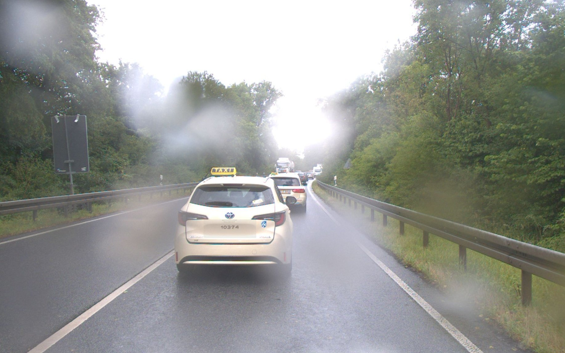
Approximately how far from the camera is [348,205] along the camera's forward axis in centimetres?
2082

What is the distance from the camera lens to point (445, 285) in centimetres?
660

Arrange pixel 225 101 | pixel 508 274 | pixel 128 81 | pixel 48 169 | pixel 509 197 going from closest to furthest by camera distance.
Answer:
pixel 508 274 < pixel 509 197 < pixel 48 169 < pixel 128 81 < pixel 225 101

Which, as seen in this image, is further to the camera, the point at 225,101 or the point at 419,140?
the point at 225,101

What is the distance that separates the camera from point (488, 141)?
17.8 meters

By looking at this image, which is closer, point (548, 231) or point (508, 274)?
point (508, 274)

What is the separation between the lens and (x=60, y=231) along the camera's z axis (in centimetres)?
1260

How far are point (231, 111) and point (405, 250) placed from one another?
5821cm

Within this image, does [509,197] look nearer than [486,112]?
Yes

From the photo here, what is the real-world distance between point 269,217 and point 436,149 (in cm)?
1436

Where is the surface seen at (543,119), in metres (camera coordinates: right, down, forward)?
(5.92, -1.24, 11.25)

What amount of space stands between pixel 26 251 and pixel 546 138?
1145cm

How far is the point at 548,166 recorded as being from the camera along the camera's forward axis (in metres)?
11.1

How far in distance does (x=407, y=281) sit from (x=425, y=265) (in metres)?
0.66

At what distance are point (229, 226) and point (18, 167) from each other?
16106mm

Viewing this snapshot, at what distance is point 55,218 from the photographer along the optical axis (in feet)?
49.6

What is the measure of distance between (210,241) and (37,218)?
10.8 m

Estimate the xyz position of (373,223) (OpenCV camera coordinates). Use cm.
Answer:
(258, 127, 1415)

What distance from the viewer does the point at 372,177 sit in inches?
1185

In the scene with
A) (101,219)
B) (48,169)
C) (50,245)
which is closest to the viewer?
(50,245)

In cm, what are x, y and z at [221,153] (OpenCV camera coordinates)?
(-868, -316, 7140)

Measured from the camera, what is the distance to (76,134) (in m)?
18.3

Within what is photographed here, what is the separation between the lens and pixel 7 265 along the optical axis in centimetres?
821
